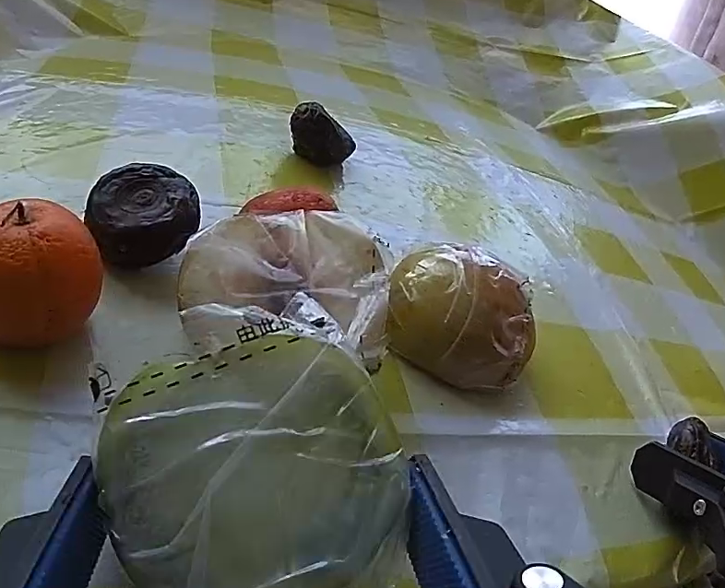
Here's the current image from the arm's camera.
Question: what is distance of the dark wrinkled fruit seen at 143,214 to the camera
Answer: 17.5 centimetres

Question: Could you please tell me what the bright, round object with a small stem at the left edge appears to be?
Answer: It appears to be an orange or a similar citrus fruit, partly cut off by the edge of the photo.

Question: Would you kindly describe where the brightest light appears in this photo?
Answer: The brightest area is in the upper right corner, and there are shiny reflections on the plastic surfaces.

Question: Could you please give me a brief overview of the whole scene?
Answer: Several fruit-like items, some of them wrapped in clear plastic, sit on a shiny checked tablecloth. A large green wrapped item is in front between the blue-sided gripper jaws, with orange, dark and pale items behind it.

